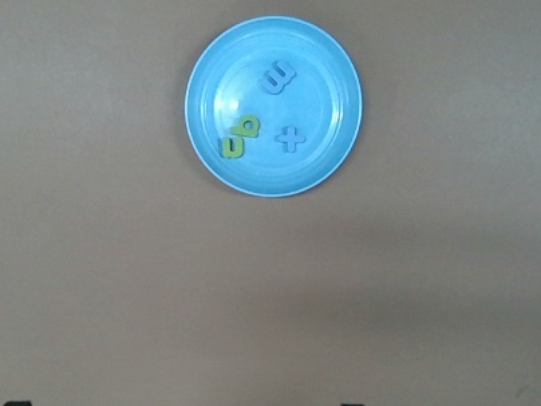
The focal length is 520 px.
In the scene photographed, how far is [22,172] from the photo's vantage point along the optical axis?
60.7 cm

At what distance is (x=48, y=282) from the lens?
2.042ft

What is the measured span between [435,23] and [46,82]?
17.94 inches

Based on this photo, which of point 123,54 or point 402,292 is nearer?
point 123,54

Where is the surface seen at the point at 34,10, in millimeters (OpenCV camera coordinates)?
(-274, -224, 589)

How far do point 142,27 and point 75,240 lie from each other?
10.46 inches

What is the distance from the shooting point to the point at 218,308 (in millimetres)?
641

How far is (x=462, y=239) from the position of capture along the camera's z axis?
0.653 metres

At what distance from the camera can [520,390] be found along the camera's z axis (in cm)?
67.7

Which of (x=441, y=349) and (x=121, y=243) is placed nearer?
(x=121, y=243)

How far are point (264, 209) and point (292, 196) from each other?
0.037 meters

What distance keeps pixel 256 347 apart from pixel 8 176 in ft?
1.224

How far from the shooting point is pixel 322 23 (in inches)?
24.18

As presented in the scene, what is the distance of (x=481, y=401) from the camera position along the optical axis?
0.675m

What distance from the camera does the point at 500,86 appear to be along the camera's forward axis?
25.05 inches

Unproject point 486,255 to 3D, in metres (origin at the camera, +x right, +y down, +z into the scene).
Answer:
(0.262, 0.065, 0.657)

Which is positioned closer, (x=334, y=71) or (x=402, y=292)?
(x=334, y=71)

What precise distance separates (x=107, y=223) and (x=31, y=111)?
0.160m

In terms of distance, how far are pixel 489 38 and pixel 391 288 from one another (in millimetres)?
310

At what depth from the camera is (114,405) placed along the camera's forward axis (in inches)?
25.36

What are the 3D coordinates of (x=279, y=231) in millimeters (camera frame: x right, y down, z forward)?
(9, 35, 636)
